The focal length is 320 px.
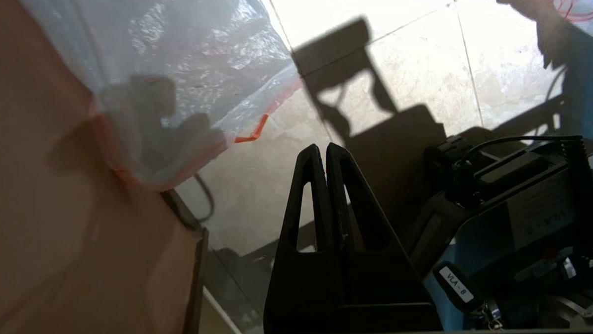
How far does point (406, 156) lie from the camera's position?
687 millimetres

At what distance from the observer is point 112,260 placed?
0.343m

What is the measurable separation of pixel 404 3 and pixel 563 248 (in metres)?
0.476

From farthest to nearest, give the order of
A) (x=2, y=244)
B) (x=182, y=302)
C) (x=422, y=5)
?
(x=422, y=5) > (x=182, y=302) > (x=2, y=244)

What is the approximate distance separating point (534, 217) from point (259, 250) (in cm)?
48.6

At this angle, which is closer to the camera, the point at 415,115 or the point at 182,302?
the point at 182,302

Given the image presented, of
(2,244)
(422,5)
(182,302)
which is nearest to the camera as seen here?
(2,244)

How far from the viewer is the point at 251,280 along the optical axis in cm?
70.3

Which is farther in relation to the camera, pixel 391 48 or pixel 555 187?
pixel 391 48

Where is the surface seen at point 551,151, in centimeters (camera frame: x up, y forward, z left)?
(2.2, 45.1, -36.0)

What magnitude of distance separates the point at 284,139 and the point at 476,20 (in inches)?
17.44

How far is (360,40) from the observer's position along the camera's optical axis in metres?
0.587

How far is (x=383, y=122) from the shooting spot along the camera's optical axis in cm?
65.4

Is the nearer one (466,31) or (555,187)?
(555,187)

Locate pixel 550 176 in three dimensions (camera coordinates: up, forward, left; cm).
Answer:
(-1.3, 42.8, -33.9)

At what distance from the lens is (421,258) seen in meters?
0.457

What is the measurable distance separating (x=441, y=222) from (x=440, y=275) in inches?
4.47

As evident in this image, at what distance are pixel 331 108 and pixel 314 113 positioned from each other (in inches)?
1.38

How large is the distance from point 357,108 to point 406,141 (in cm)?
13.6

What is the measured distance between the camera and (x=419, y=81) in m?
0.645

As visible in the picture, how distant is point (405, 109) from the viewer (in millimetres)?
656

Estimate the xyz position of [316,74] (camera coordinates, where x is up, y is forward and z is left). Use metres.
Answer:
(0.168, 0.589, -0.037)

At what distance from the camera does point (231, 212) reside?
2.106 feet
